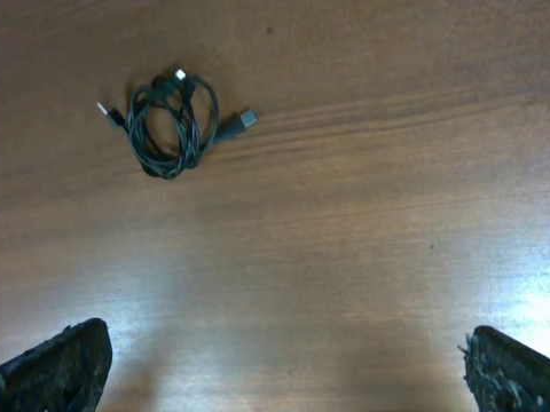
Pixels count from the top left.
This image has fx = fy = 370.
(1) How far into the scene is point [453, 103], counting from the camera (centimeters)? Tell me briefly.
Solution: 30.6 centimetres or so.
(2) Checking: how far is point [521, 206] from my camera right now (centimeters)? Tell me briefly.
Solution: 30.5 centimetres, roughly.
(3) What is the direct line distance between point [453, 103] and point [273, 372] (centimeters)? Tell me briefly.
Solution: approx 32.2 centimetres
